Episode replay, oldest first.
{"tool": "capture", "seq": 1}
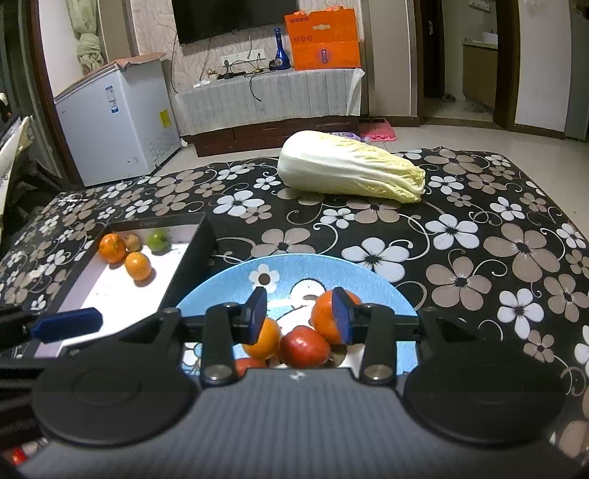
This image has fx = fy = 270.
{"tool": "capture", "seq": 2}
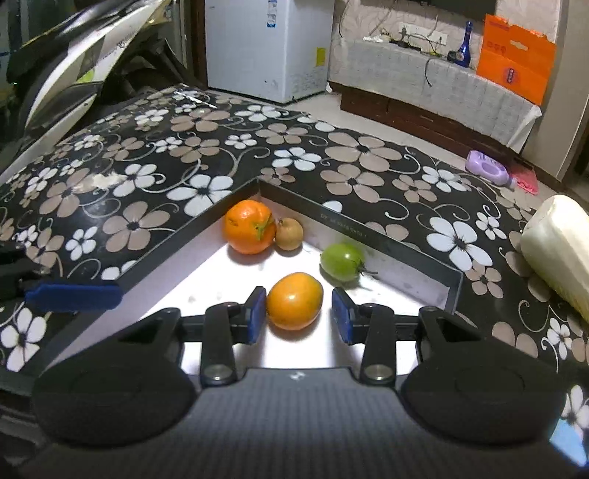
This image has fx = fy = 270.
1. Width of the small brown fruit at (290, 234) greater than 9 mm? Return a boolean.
true
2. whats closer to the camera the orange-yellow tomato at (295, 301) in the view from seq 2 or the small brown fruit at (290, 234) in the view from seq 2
orange-yellow tomato
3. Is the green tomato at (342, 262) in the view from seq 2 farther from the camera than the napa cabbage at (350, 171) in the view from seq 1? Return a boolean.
false
